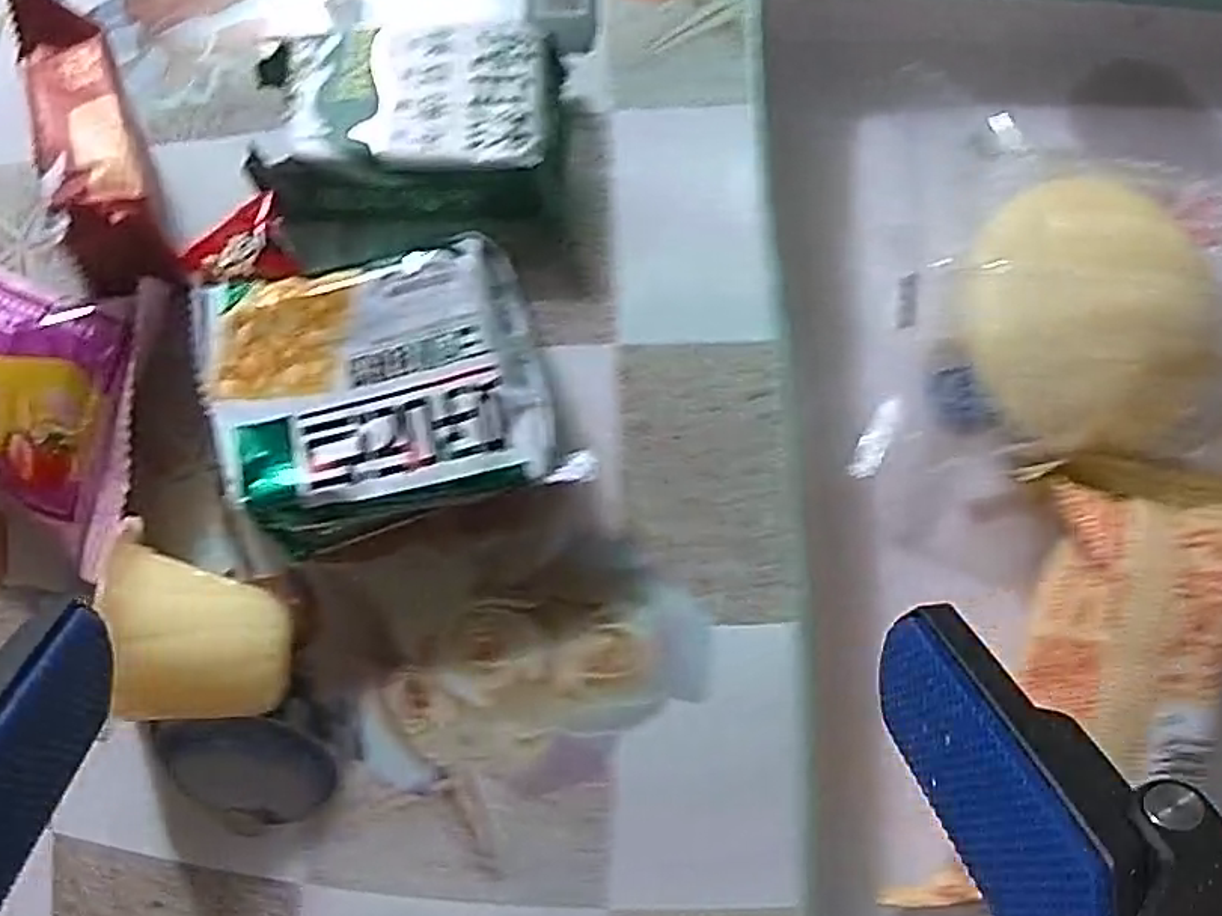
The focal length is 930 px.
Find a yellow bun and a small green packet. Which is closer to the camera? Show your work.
Yellow bun: pixel (1087, 288), depth ≈ 14.5 cm
Small green packet: pixel (366, 398), depth ≈ 17.6 cm
Compare the depths: 14.5 < 17.6
Answer: yellow bun
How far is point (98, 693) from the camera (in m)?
0.097
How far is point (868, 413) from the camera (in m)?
0.180
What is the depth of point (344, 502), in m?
0.170
